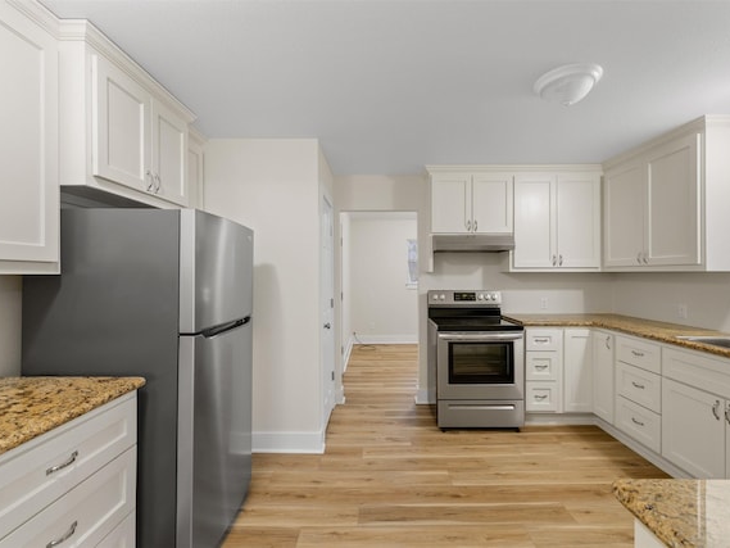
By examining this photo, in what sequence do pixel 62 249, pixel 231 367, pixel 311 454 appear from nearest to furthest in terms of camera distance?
pixel 62 249 → pixel 231 367 → pixel 311 454

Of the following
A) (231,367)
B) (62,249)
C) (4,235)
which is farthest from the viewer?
(231,367)

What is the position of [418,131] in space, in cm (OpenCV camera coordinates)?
(38, -100, 272)

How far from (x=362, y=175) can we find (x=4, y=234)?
9.86 ft

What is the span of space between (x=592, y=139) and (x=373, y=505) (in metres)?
2.95

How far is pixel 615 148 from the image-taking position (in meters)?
3.09

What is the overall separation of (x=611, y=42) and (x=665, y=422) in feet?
7.51

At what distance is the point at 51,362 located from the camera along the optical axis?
1648mm

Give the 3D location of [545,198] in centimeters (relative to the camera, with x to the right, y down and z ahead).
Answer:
(171, -72, 362)

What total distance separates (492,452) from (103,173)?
299 cm

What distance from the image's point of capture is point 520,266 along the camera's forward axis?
365 centimetres

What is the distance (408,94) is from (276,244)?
4.62 ft

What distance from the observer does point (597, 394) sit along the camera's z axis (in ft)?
10.7

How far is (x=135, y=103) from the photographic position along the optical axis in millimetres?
1941

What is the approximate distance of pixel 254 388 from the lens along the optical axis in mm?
2923

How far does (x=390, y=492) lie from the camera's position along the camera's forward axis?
239 centimetres

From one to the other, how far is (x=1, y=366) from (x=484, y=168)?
11.7ft

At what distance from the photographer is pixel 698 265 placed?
256 cm

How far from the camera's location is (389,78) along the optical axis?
1.98 metres

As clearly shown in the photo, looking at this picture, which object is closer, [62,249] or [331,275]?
[62,249]

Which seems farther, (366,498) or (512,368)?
(512,368)

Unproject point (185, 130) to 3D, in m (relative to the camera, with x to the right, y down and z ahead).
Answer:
(-1.11, -0.89, 2.44)
